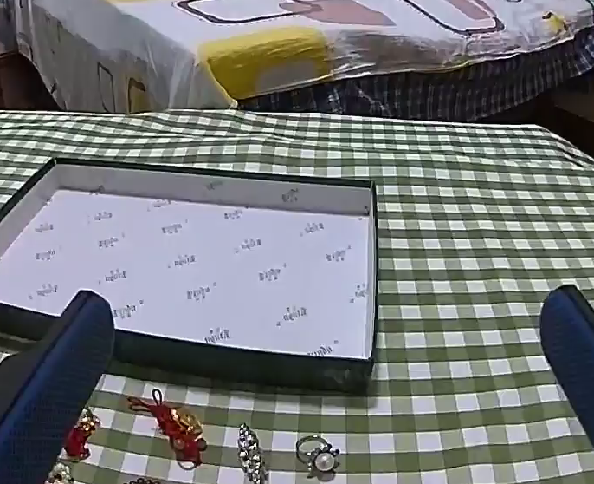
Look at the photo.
Q: Which is at a greater distance from the camera, the red knot charm at <173, 421> or pixel <368, 317>? Tell me briefly.
A: I think pixel <368, 317>.
Q: How much distance separates the camera from the shallow dark-rimmed box at <160, 356>? [centimetres] Round it. Tell me briefly.
A: Somewhere near 34 centimetres.
Q: how far between pixel <303, 212> and the shallow dark-rimmed box at <160, 356>
[centimetres] Round it. Tell me briefly.
A: Estimated: 21 centimetres.
